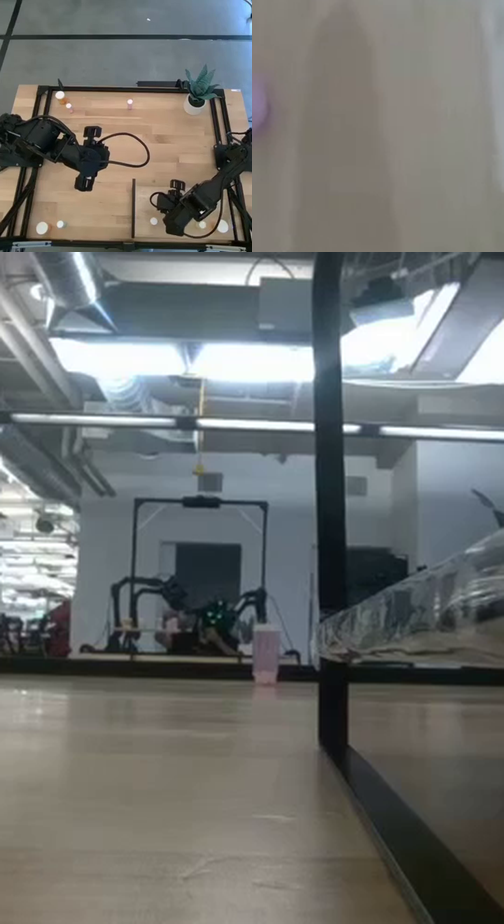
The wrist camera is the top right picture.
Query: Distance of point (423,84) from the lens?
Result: Approx. 0.18 m.
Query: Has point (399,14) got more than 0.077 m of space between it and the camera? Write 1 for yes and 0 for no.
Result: 1
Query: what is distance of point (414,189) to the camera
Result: Approx. 0.18 m.
